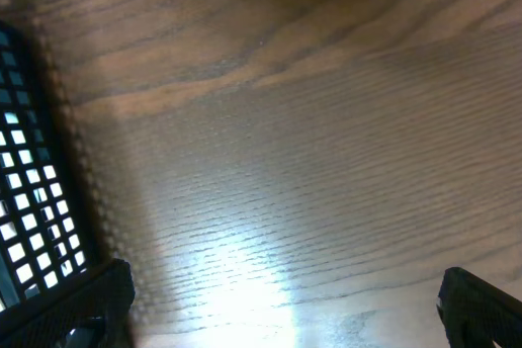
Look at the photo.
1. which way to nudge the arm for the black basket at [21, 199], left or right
left
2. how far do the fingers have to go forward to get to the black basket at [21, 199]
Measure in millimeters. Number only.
88
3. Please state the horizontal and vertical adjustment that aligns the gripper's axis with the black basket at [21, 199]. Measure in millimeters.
149 left, 21 down
